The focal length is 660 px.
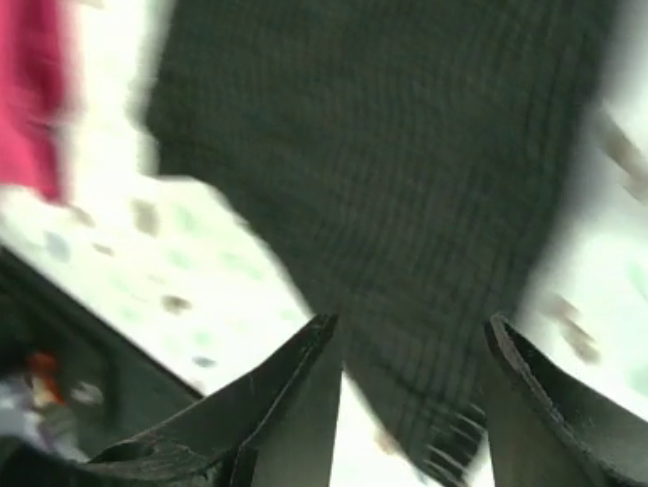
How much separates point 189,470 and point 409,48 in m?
0.168

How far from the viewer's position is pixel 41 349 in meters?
0.459

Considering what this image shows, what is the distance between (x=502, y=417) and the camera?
0.355 ft

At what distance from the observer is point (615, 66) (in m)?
0.172

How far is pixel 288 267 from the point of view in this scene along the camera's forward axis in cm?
27.3

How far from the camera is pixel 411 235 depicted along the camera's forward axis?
228 mm

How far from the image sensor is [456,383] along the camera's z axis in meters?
0.232

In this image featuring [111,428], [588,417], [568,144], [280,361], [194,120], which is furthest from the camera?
[111,428]

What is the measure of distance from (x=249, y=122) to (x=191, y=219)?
0.078 meters

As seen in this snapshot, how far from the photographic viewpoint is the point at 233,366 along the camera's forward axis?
34.2cm

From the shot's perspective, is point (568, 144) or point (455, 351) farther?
point (455, 351)

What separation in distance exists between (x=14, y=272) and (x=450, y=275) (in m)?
0.342

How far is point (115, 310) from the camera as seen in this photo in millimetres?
401

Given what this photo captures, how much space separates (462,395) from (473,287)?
0.043 meters

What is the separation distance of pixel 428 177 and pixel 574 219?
5.0cm

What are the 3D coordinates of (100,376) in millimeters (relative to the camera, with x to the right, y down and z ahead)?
(-134, 81, 420)

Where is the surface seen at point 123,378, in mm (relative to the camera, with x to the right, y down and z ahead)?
(-120, 82, 419)

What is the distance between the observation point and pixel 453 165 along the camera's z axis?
0.210 metres

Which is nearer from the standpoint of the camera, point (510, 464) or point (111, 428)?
point (510, 464)

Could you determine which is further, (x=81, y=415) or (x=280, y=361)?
(x=81, y=415)

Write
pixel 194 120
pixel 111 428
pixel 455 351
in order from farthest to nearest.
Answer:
1. pixel 111 428
2. pixel 194 120
3. pixel 455 351

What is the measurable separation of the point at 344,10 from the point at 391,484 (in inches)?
7.89

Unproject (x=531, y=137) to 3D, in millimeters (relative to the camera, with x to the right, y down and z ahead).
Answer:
(61, -31, 189)
